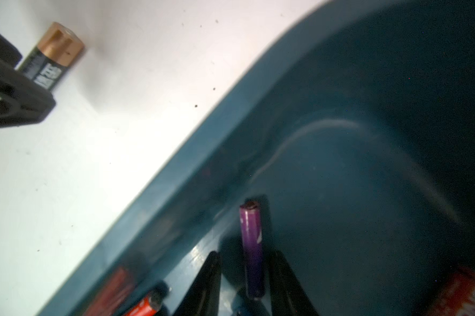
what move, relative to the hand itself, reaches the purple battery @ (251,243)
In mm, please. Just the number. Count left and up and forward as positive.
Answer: -5, 13, 0
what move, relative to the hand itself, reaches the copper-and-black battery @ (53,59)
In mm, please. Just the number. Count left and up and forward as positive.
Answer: 99, 90, 42
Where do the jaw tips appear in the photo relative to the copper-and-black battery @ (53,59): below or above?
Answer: below
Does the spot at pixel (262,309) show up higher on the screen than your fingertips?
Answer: no
